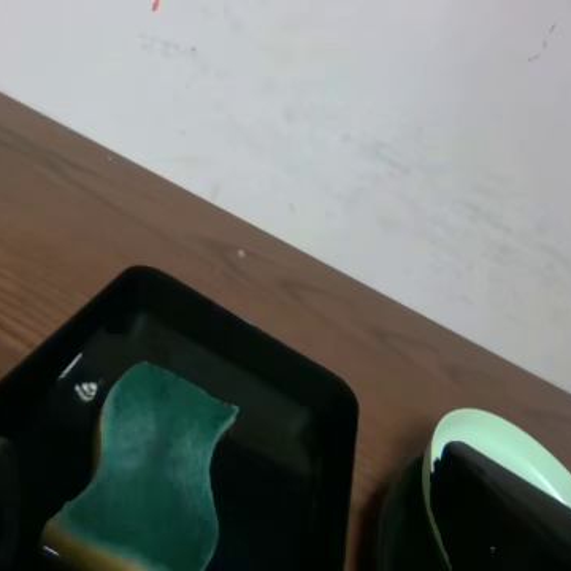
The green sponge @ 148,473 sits 17.2 centimeters from the gripper's fingertips.
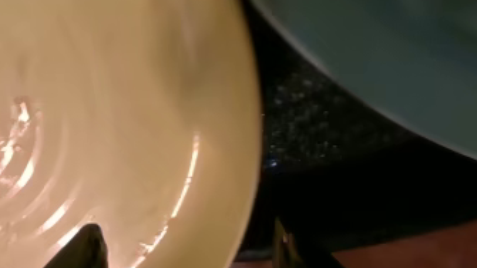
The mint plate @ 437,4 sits 8.0 centimeters from the gripper's fingertips.
